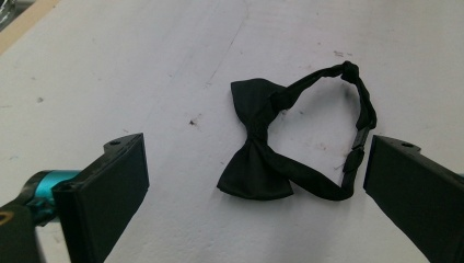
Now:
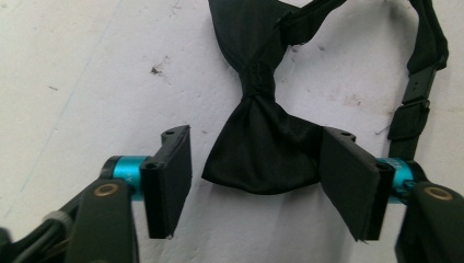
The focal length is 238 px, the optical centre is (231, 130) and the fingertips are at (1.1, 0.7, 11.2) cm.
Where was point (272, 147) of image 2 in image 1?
[262, 171]
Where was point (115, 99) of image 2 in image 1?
[165, 139]
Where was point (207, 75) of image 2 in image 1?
[226, 126]
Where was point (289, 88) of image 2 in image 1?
[279, 137]
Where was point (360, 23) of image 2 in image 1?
[326, 98]
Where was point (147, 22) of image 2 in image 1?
[189, 92]
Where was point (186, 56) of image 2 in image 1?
[213, 114]
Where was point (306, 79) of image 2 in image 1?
[291, 132]
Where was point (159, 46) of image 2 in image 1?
[195, 107]
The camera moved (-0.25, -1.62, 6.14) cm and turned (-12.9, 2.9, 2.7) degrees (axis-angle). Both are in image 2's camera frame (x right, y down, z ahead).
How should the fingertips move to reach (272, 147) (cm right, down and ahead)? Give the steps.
Same point in image 1: (262, 171)
Lens distortion: small
With the camera's turn undone = (262, 171) rotated by (12.9, -2.9, -2.7) degrees = (250, 116)
Shift in y = 116 - 147 = -31 px
Pixels from centre = 116 - 130 = -14 px
Depth = (focal length * move down - pixels from centre * move ahead) / shift = (238 * (-1.62) - (-14) * 6.14) / (-31) = (-385.56 - (-85.96)) / (-31) = -299.6 / (-31) = 9.7 cm
Right of the camera = (x - centre x) * depth / focal length = (272 - 231) * 9.7 / 238 = 1.7 cm
Down from the camera = (y - centre y) * depth / focal length = (147 - 130) * 9.7 / 238 = 0.7 cm
Offset = (right, down, depth) - fingertips = (1.7, 0.7, 9.7) - (1.1, 0.7, 11.2) = (0.6, 0.0, -1.5) cm
If I closed now, would that point be between the fingertips? yes
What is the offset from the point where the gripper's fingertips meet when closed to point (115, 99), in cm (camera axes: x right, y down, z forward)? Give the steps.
Same point in image 1: (165, 139)
Lens distortion: small
With the camera's turn undone = (165, 139) rotated by (12.9, -2.9, -2.7) degrees = (150, 88)
Shift in x = 150 - 115 = 35 px
Pixels from centre = 150 - 231 = -81 px
Depth = (focal length * move right - pixels from centre * move ahead) / shift = (238 * (-0.25) - (-81) * 6.14) / 35 = (-59.5 - (-497.34)) / 35 = 437.84 / 35 = 12.5 cm
Right of the camera = (x - centre x) * depth / focal length = (115 - 231) * 12.5 / 238 = -6.1 cm
Down from the camera = (y - centre y) * depth / focal length = (99 - 130) * 12.5 / 238 = -1.6 cm
Offset = (right, down, depth) - fingertips = (-6.1, -1.6, 12.5) - (1.1, 0.7, 11.2) = (-7.2, -2.3, 1.3) cm
If I closed now, would that point be between the fingertips? no
